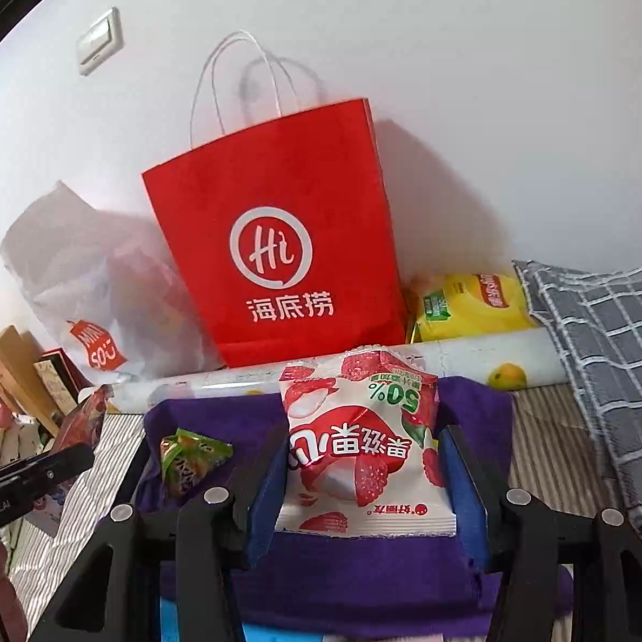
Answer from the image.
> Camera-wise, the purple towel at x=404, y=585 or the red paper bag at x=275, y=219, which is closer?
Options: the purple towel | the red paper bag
the purple towel
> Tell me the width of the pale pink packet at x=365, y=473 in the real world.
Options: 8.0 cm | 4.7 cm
4.7 cm
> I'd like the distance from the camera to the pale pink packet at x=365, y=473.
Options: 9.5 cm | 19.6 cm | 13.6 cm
9.5 cm
